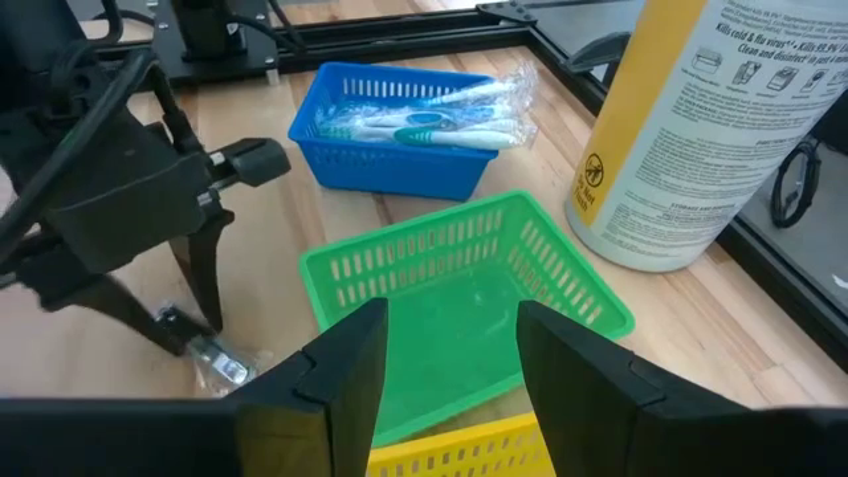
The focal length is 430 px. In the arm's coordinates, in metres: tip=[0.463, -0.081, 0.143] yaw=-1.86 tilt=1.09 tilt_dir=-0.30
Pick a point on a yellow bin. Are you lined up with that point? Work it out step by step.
Yellow bin: at (496, 449)
Where the gripper would land if lowered straight down: (438, 434)
Gap right in the picture ≈ 0.027 m
Gap up in the picture ≈ -0.001 m
Picture right, in the arm's axes = (cos(yaw), sin(yaw)) = (cos(-1.86), sin(-1.86)) = (-0.285, -0.958)
Picture up, in the arm's axes = (-sin(yaw), cos(yaw)) = (0.958, -0.285)
Move = gap right × picture right + gap up × picture up = 0.027 × (-0.285, -0.958) + (-0.001) × (0.958, -0.285) = (-0.009, -0.026) m
New position = tip + move = (0.463, -0.081) + (-0.009, -0.026) = (0.454, -0.107) m
Length of the move = √((-0.009)² + (-0.026)²) = 0.028 m
Lined up (within 0.02 m)? 0.028 ≥ 0.02, so no
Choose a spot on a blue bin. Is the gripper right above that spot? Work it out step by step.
Blue bin: at (431, 171)
Where the gripper would land if lowered straight down: (438, 434)
Gap right in the picture ≈ 0.001 m
Gap up in the picture ≈ 0.194 m
Picture right, in the arm's axes = (cos(yaw), sin(yaw)) = (cos(-1.86), sin(-1.86)) = (-0.285, -0.958)
Picture up, in the arm's axes = (-sin(yaw), cos(yaw)) = (0.958, -0.285)
Move = gap right × picture right + gap up × picture up = 0.001 × (-0.285, -0.958) + 0.194 × (0.958, -0.285) = (0.186, -0.056) m
New position = tip + move = (0.463, -0.081) + (0.186, -0.056) = (0.649, -0.137) m
Length of the move = √(0.186² + (-0.056)²) = 0.194 m
Lined up (within 0.02 m)? 0.194 ≥ 0.02, so no
